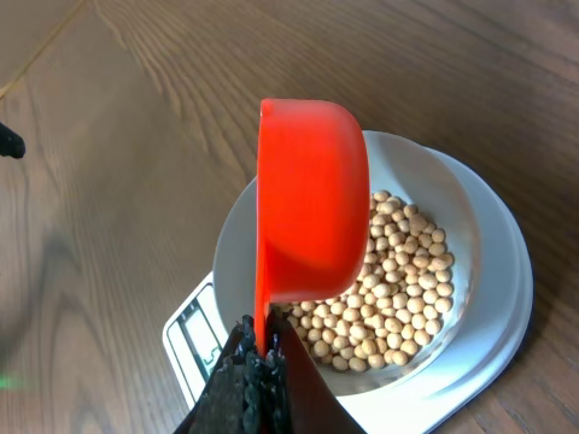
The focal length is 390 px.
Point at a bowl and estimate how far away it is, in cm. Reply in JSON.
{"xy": [407, 172], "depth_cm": 18.1}
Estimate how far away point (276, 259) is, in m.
0.090
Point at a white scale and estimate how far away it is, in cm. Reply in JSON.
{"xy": [415, 404], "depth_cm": 18.1}
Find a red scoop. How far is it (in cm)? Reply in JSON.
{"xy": [313, 160], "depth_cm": 9.3}
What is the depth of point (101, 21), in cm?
65.1
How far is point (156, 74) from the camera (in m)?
0.482
